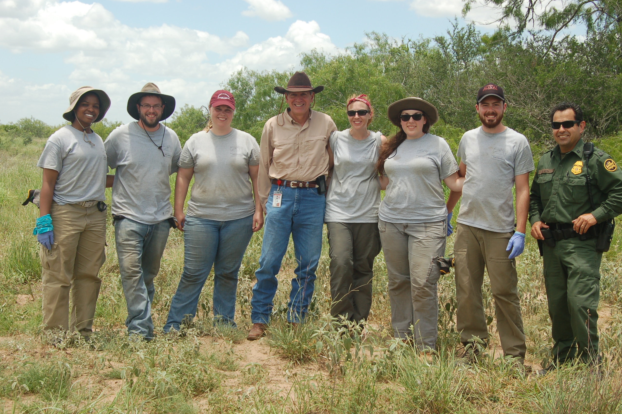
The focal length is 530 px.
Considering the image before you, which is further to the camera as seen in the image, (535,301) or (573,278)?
(535,301)

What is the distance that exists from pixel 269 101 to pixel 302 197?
20.1 metres

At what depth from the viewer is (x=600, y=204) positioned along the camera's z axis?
3.58 metres

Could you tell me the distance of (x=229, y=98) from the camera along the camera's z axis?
4.56 m

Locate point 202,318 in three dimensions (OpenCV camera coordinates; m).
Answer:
(-0.97, 1.00, 4.79)

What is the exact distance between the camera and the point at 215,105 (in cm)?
454

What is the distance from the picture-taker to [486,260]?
3.95 metres

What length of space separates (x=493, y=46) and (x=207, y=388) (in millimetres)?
14772

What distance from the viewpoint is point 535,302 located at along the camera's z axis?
5.48 m

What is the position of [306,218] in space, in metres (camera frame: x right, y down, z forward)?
(-0.03, 0.10, 4.52)

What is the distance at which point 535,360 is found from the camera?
4262 mm

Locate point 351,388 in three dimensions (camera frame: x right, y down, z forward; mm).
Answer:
(243, 1094, 3189)

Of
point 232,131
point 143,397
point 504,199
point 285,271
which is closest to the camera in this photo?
point 143,397

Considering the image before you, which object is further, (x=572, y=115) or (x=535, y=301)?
(x=535, y=301)

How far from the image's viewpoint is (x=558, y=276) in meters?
3.77

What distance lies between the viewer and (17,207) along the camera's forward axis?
361 inches

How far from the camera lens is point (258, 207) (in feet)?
15.5

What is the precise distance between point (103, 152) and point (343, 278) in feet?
7.26

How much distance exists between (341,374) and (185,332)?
1591 millimetres

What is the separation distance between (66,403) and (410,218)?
2610mm

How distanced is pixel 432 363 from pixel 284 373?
1.07m

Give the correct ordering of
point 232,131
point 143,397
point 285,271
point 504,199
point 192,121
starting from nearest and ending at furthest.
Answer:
1. point 143,397
2. point 504,199
3. point 232,131
4. point 285,271
5. point 192,121
